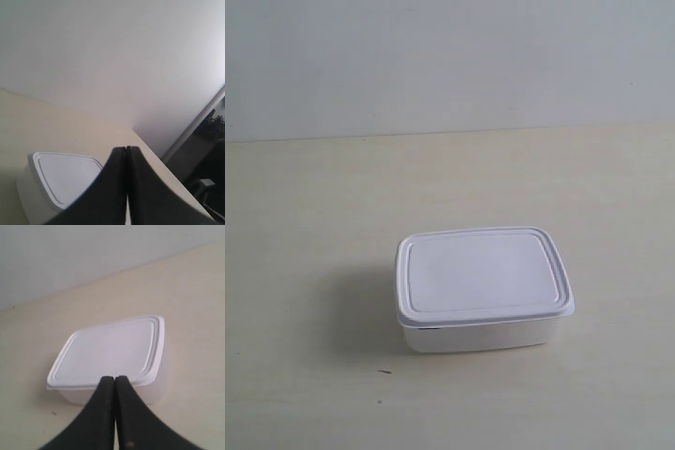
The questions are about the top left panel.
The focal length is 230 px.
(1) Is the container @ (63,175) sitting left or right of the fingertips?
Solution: Left
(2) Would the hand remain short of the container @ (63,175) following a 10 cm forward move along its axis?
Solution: Yes
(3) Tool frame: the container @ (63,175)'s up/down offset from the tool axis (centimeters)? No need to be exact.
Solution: Down: 19 cm
